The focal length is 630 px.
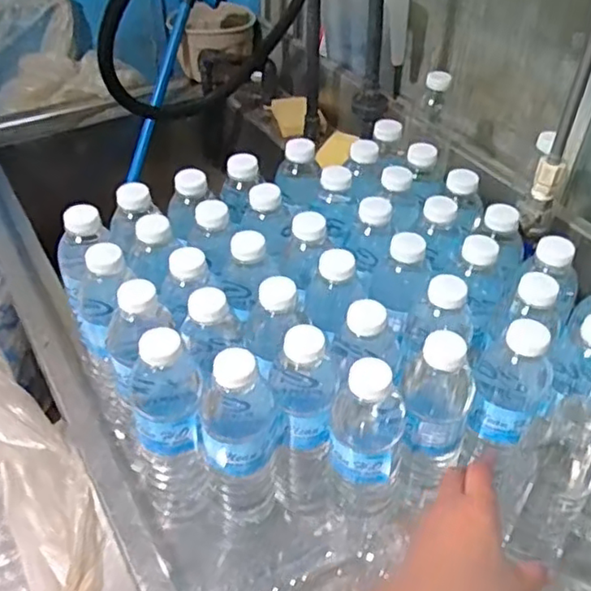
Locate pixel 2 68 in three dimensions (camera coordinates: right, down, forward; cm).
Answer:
(-58.9, -45.6, 127.4)

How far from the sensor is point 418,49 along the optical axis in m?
1.08

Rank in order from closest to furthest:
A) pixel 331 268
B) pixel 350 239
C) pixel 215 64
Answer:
pixel 331 268, pixel 350 239, pixel 215 64

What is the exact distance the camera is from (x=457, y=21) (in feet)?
3.27

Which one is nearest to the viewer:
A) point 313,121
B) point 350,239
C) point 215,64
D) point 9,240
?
point 350,239

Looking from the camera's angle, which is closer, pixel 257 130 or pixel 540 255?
pixel 540 255

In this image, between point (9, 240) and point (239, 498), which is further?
point (9, 240)

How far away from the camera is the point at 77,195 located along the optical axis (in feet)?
3.60

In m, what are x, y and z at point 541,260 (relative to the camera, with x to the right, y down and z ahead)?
(0.221, -0.031, 0.570)

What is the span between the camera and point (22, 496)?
720 mm

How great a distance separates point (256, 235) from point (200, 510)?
10.40 inches

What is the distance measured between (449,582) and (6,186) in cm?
87.3

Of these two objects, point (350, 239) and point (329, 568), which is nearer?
point (329, 568)

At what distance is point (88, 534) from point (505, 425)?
41.1 centimetres

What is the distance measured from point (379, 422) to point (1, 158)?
877 millimetres

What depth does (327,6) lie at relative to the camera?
3.436 feet

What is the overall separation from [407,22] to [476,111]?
0.613ft

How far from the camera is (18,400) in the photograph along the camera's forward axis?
70.6cm

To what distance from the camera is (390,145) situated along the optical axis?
0.72m

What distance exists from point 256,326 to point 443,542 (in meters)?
0.23

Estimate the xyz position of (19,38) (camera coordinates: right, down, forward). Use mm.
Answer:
(-546, -508, 1252)

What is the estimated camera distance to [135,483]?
0.62m

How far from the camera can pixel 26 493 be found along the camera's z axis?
0.72 meters
